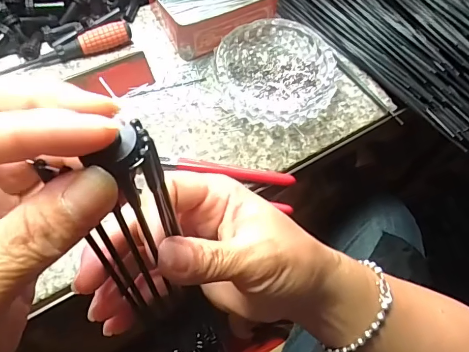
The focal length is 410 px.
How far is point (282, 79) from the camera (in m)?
0.40
